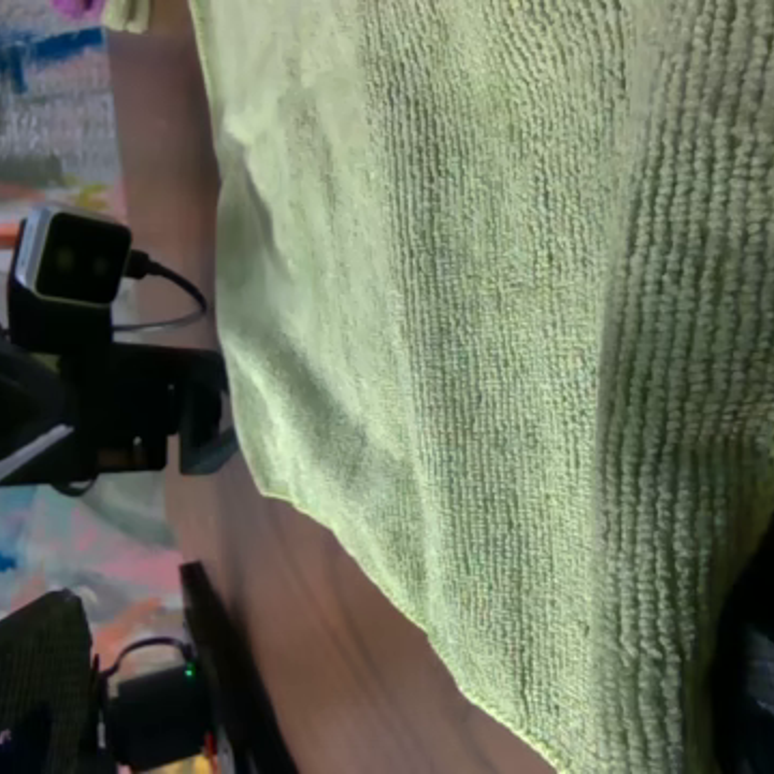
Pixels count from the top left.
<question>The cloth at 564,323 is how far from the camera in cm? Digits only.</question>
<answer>11.4</answer>
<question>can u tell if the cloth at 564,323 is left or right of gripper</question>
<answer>right</answer>
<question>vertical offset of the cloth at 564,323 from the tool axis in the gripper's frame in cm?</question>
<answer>up 3.3</answer>
